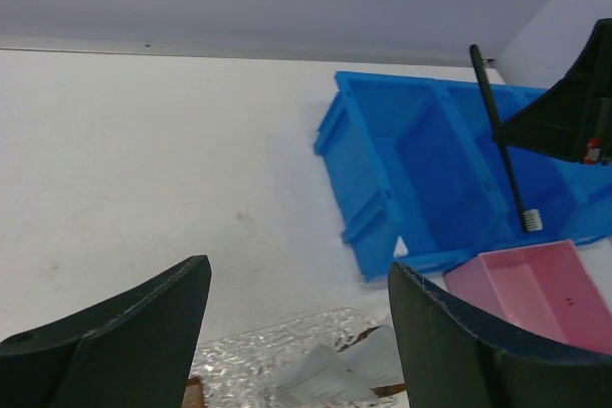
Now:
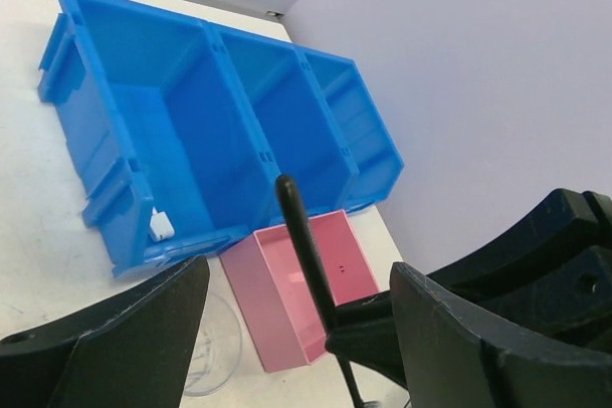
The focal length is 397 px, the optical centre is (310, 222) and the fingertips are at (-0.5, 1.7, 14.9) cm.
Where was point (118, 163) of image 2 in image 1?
[376, 193]
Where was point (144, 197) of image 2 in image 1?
[396, 219]
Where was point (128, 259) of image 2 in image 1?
[377, 269]
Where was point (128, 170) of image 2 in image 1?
[384, 198]
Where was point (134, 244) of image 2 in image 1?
[385, 257]
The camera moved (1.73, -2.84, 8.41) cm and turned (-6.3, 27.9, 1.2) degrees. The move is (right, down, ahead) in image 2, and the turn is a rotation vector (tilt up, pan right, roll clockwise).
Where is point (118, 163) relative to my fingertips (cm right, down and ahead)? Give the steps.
Same point in image 1: (376, 193)
Lens distortion: small
Without the rotation = (376, 193) rotated by (6.3, -27.9, -1.2) degrees = (176, 146)
Shift in x = 176 - 118 = 58 px
Pixels from centre = 176 - 310 = -134 px
Depth = (focal length * move right - pixels from centre * move ahead) / shift = (397 * 1.73 - (-134) * 8.41) / 58 = (686.81 - (-1126.94)) / 58 = 1813.75 / 58 = 31.3 cm
Right of the camera ~ -15.4 cm
Down from the camera ~ -4.7 cm
From the fingertips = (right, down, depth) - fingertips = (-15.4, -4.7, 31.3) - (-0.5, 1.7, 14.9) = (-14.9, -6.4, 16.4) cm
If I closed now, would that point be between the fingertips? no
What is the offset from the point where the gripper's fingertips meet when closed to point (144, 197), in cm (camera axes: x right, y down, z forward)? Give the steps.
Same point in image 1: (396, 219)
Lens distortion: small
Without the rotation = (396, 219) rotated by (6.3, -27.9, -1.2) degrees = (198, 174)
Shift in x = 198 - 144 = 54 px
Pixels from centre = 198 - 310 = -112 px
Depth = (focal length * move right - pixels from centre * move ahead) / shift = (397 * 1.73 - (-112) * 8.41) / 54 = (686.81 - (-941.92)) / 54 = 1628.73 / 54 = 30.2 cm
Right of the camera = (x - centre x) * depth / focal length = (144 - 310) * 30.2 / 397 = -12.6 cm
Down from the camera = (y - centre y) * depth / focal length = (197 - 222) * 30.2 / 397 = -1.9 cm
From the fingertips = (right, down, depth) - fingertips = (-12.6, -1.9, 30.2) - (-0.5, 1.7, 14.9) = (-12.1, -3.6, 15.3) cm
If I closed now, would that point be between the fingertips? no
